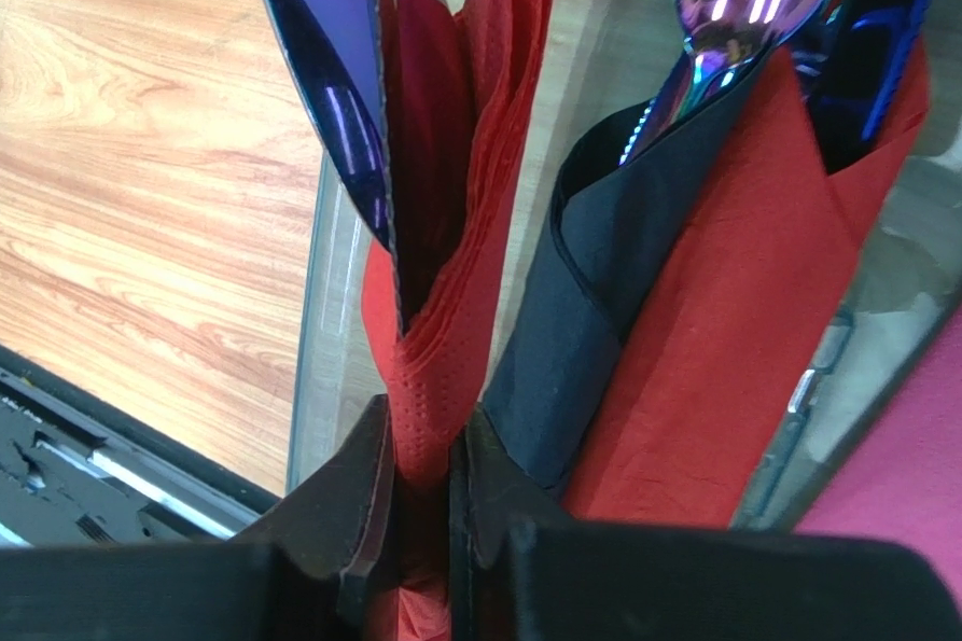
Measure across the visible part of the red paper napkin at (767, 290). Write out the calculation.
Real size ~ 4.2 cm
Edge pixels: (677, 245), (828, 320)
Size in pixels = sqrt((828 - 677)**2 + (320 - 245)**2) = 169 px
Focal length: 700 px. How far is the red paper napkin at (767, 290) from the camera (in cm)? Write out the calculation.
Depth = focal length * real size / size in pixels = 700 * 4.2 / 169 = 17.4 cm
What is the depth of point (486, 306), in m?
0.113
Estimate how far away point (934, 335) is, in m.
0.179
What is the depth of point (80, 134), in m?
0.340
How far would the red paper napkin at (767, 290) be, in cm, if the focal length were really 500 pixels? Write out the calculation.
Depth = focal length * real size / size in pixels = 500 * 4.2 / 169 = 12.4 cm
